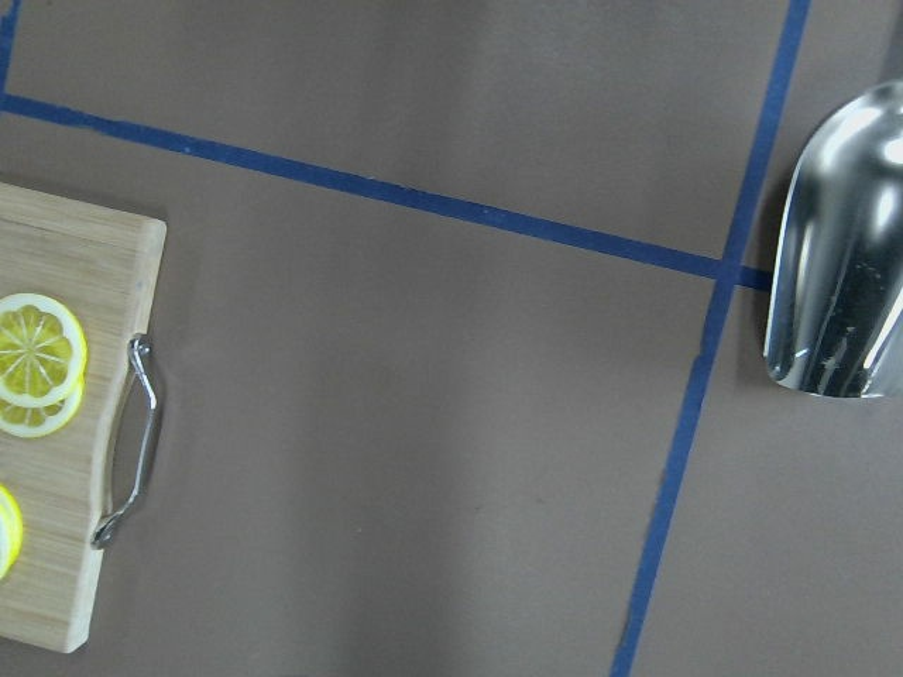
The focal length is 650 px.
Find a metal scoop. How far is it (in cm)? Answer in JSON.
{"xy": [835, 327], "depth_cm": 30.5}
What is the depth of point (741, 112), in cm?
32.4
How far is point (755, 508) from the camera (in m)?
0.334
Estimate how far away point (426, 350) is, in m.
0.343
